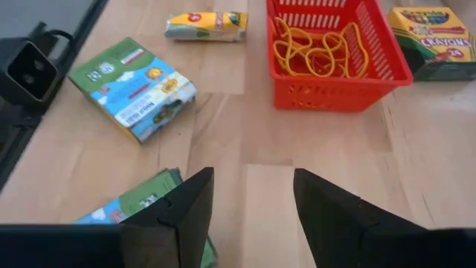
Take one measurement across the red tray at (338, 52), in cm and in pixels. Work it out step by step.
Real size: about 11.5 cm
Edge pixels: (268, 55), (403, 55)
Size in pixels = 403 - 268 = 135 px
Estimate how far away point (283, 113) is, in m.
0.24
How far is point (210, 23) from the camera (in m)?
0.27
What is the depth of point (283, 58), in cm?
25.5
